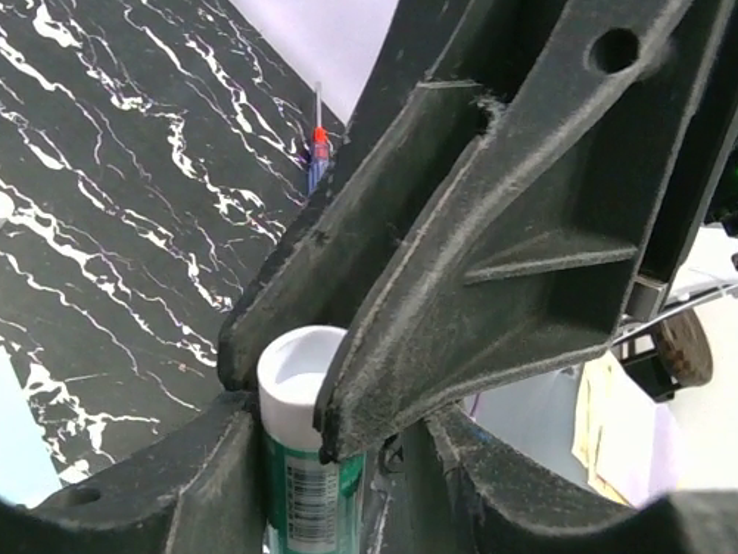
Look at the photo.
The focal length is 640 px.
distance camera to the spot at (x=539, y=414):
85.6 cm
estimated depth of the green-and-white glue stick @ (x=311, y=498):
11.5 cm
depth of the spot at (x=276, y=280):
10.9 cm
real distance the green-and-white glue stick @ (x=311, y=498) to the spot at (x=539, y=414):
79.2 cm
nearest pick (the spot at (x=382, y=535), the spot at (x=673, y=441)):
the spot at (x=382, y=535)
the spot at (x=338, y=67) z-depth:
77.4 cm
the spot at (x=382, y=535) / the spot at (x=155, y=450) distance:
51.7 cm
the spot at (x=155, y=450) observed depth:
9.2 cm
